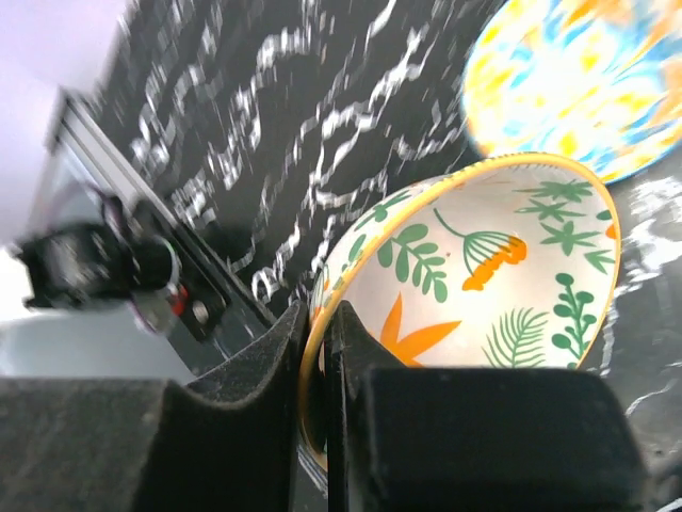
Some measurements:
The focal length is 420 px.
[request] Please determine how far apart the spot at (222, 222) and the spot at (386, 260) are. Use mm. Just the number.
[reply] 316
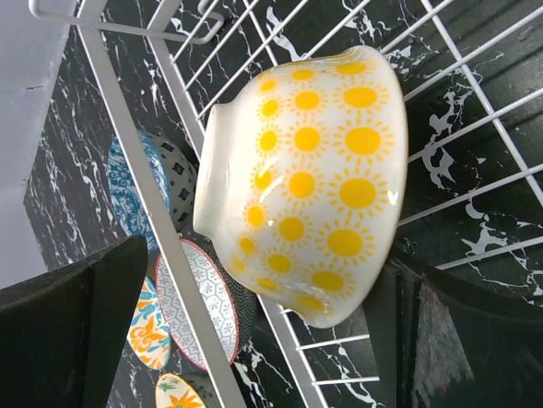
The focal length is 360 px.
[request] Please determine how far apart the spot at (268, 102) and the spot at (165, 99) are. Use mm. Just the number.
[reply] 294
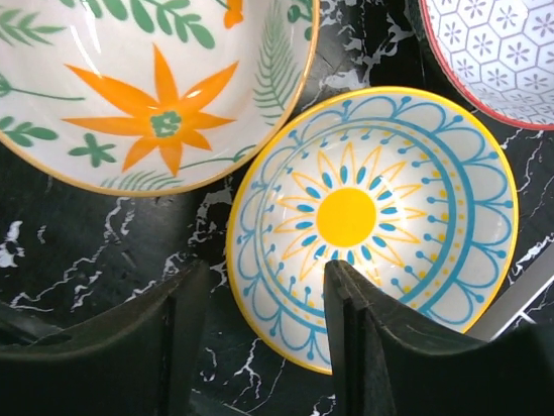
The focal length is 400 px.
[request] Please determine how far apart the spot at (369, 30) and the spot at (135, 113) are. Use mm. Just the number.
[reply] 115
